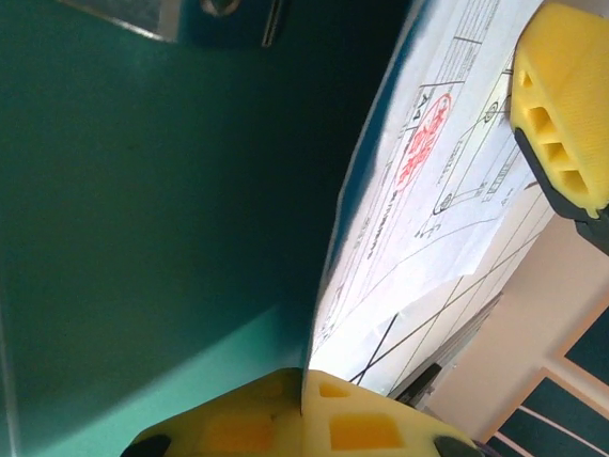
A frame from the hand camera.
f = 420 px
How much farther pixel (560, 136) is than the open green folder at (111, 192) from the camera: 8 centimetres.
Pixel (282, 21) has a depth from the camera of 6 centimetres.
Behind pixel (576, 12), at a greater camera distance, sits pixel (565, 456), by 51 centimetres.
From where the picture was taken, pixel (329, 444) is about 6 centimetres away.
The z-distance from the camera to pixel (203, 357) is 10 centimetres.
